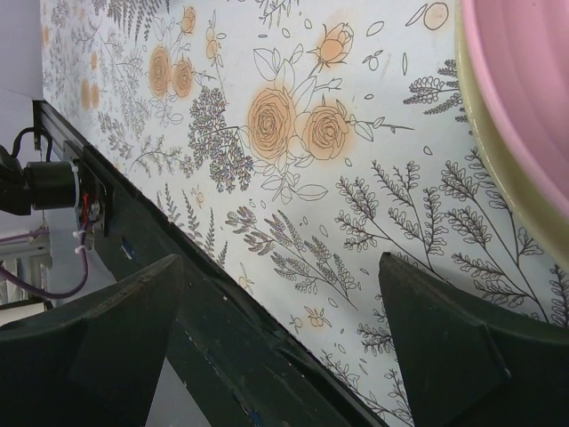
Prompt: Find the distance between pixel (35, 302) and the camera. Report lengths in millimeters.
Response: Around 843 millimeters.

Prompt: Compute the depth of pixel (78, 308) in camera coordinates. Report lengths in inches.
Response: Looks like 3.4 inches.

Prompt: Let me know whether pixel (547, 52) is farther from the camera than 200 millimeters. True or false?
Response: False

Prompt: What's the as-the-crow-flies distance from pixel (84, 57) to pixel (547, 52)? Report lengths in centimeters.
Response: That's roughly 48.4 centimeters.

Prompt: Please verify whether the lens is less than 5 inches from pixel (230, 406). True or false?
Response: False

